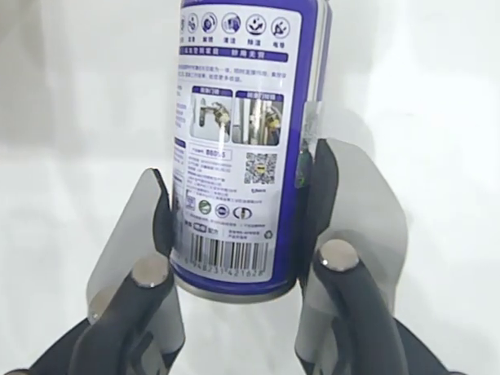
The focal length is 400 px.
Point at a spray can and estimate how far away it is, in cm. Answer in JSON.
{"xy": [254, 8], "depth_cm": 9.1}
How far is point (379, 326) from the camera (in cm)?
7.2
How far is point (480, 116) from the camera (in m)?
0.136
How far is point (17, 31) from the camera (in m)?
0.183
